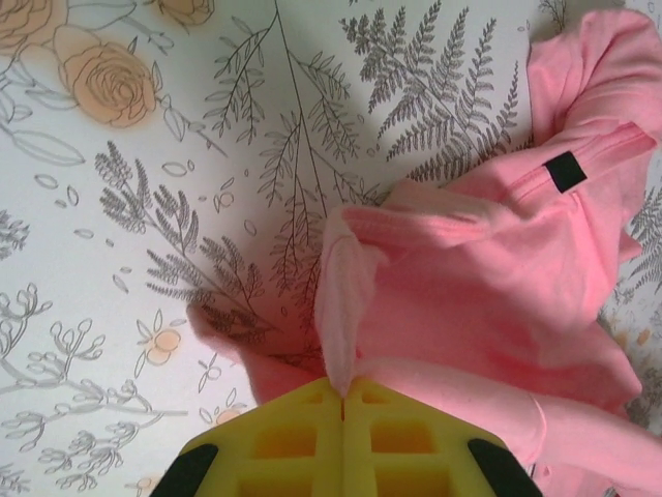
Q1. Which has the lower depth value, the surface at <365, 128> or the surface at <56, 241>?
[a] the surface at <365, 128>
[b] the surface at <56, 241>
A1. b

Q2. Can you tell if the surface at <137, 244> is more than 9 cm away from the camera?
[a] No
[b] Yes
A2. b

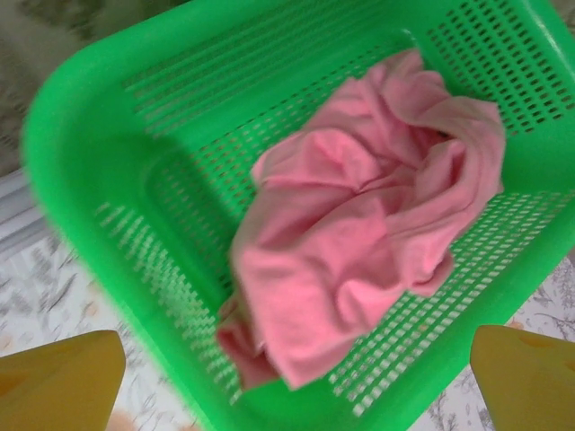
Q3. Can you tell if the surface at <358, 316> is more than 10 cm away from the camera?
[a] No
[b] Yes
A3. b

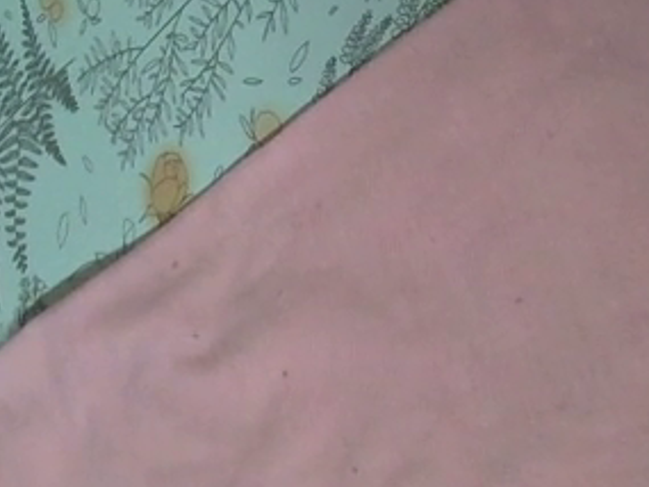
Q4. Can you tell if the surface at <638, 96> is more than 12 cm away from the camera?
[a] Yes
[b] No
A4. a

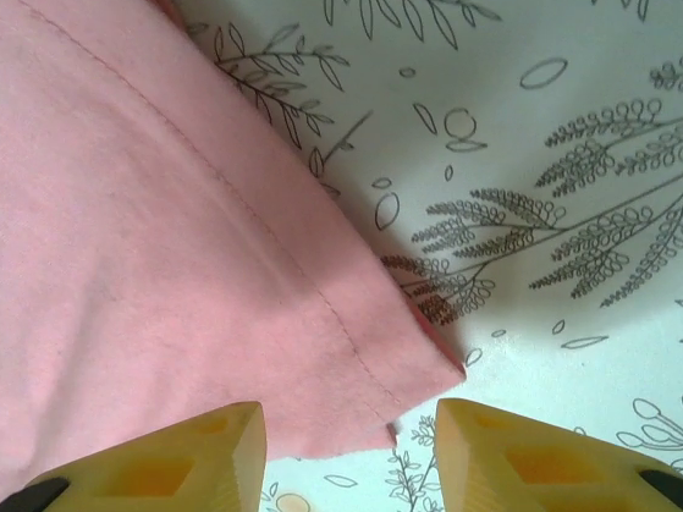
Q5. Can you tell if the surface at <595, 479> is more than 8.6 cm away from the camera?
[a] No
[b] Yes
A5. a

